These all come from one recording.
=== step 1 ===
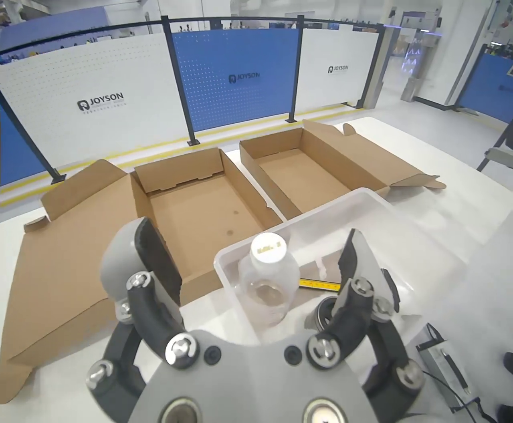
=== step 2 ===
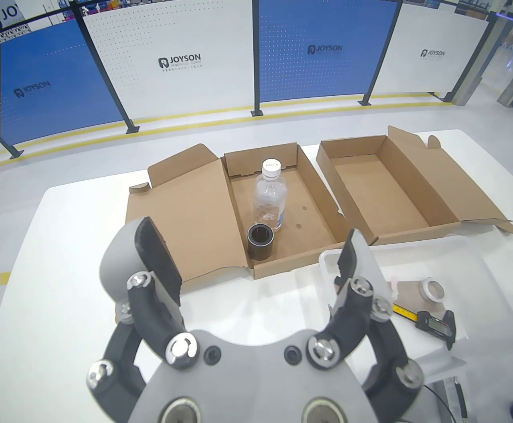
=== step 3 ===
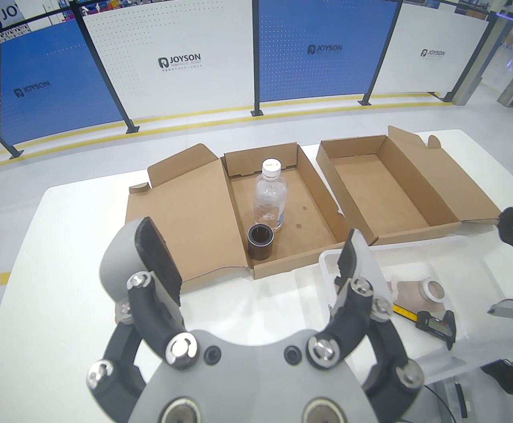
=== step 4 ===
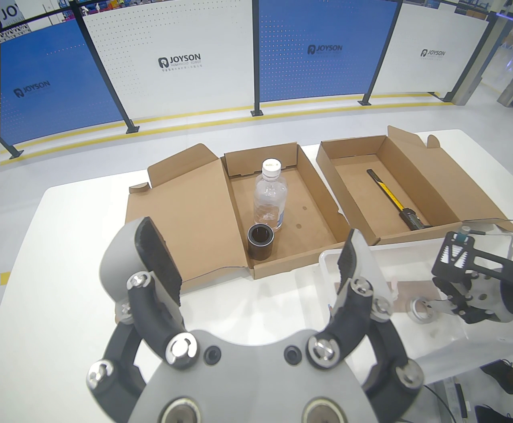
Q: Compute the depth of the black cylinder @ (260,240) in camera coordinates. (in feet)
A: 1.3
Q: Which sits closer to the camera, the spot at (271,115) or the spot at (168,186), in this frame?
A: spot at (168,186)
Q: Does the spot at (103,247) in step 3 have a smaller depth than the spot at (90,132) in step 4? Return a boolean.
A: true
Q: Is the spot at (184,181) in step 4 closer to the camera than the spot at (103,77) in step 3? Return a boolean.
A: true
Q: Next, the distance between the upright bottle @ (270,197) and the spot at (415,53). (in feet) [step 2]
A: 10.6
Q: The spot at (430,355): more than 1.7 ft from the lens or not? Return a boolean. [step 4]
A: false
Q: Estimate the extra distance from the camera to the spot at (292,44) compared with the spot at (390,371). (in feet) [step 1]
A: 6.8
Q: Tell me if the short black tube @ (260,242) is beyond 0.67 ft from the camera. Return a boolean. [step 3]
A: true
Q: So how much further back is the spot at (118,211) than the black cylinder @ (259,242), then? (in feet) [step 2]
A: 0.3
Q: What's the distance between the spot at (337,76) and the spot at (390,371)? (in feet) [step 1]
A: 11.8
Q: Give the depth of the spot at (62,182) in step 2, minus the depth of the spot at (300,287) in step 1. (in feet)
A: 4.7
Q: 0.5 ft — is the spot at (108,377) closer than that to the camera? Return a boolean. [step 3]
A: true
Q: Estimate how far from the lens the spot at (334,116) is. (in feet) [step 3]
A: 7.5
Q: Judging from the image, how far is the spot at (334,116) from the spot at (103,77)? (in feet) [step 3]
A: 8.3
